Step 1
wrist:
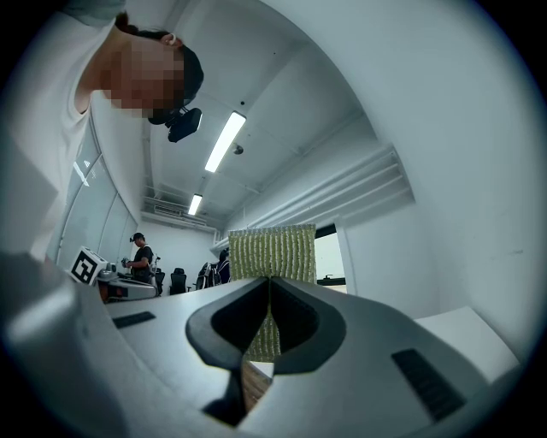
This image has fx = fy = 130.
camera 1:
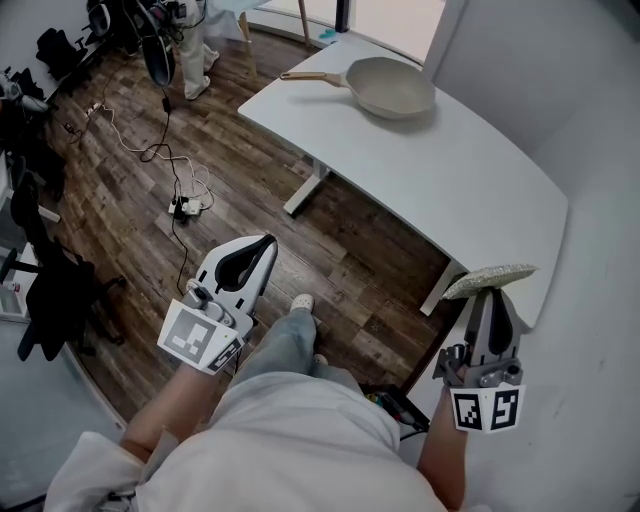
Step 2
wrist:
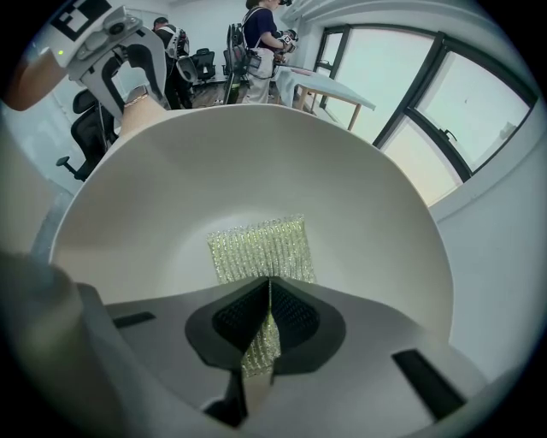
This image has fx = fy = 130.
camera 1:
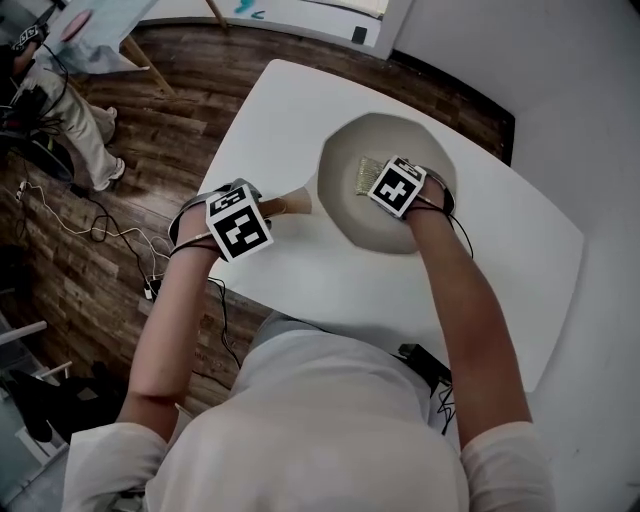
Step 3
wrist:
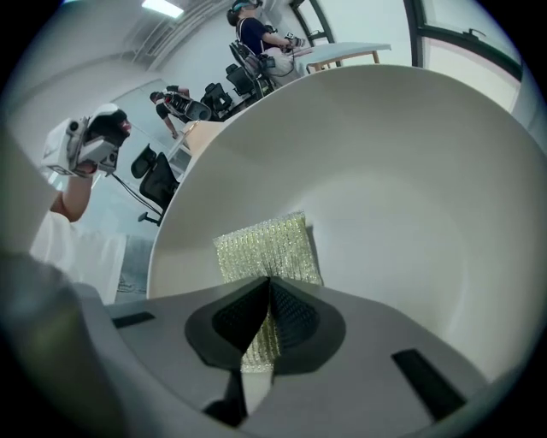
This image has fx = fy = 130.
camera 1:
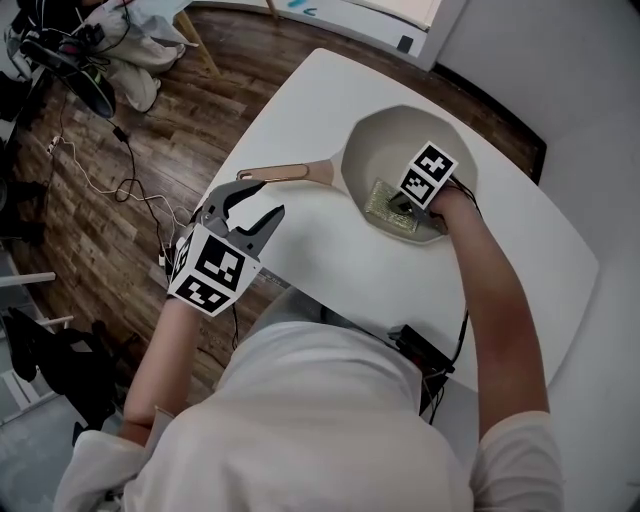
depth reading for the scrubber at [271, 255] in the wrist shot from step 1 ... 0.12 m
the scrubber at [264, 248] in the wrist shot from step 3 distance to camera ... 0.12 m
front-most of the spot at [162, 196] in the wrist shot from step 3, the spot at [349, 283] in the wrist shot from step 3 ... The spot at [349, 283] in the wrist shot from step 3
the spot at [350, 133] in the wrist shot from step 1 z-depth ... 1.63 m
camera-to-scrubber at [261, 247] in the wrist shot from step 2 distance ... 0.12 m
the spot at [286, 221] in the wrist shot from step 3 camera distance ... 0.12 m
